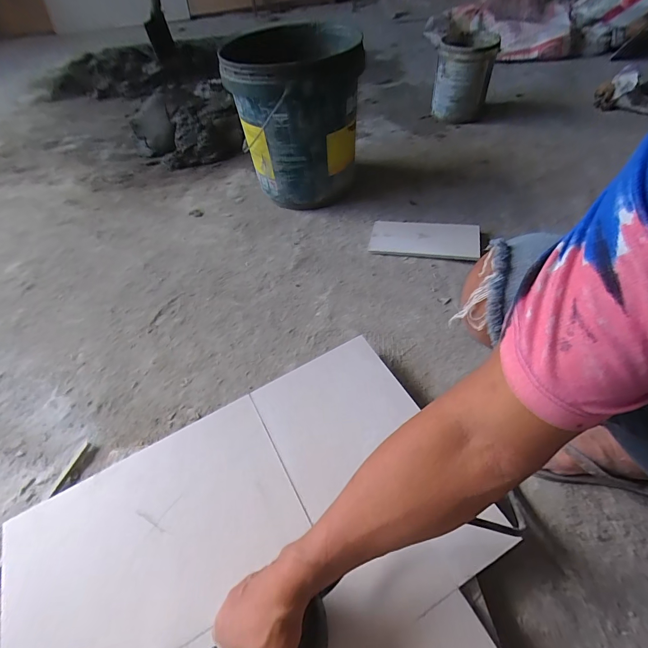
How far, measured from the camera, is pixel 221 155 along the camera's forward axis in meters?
1.084

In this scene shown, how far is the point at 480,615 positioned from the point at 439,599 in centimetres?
4.6

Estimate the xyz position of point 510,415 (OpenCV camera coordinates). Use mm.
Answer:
(127, 62, 243)

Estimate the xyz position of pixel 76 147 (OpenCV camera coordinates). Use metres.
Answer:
(-0.824, -0.588, 1.187)

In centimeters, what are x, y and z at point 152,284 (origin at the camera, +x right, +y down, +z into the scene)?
(-37.9, -8.7, 78.7)

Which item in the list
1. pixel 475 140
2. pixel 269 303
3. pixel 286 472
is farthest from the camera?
pixel 475 140

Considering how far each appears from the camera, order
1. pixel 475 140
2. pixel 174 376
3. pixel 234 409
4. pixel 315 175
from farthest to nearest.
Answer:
pixel 475 140 → pixel 315 175 → pixel 174 376 → pixel 234 409

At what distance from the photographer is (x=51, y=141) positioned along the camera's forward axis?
1.244 m

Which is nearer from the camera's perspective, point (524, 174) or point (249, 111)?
point (249, 111)

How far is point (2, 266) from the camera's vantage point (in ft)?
2.757

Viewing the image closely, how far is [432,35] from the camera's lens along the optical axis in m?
1.553

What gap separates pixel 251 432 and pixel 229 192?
2.368 ft

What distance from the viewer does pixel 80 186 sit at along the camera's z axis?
1.052 metres

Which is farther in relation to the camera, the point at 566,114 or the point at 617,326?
the point at 566,114

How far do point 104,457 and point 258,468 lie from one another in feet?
0.870

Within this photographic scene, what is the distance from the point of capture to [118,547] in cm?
46.1

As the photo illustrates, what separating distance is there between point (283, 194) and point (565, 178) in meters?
0.706

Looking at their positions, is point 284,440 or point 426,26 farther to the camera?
point 426,26

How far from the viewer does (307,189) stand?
863 millimetres

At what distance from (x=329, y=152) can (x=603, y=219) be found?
2.309 ft

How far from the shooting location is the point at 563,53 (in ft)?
4.234

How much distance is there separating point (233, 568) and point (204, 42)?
77.09 inches

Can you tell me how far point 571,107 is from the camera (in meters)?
1.087
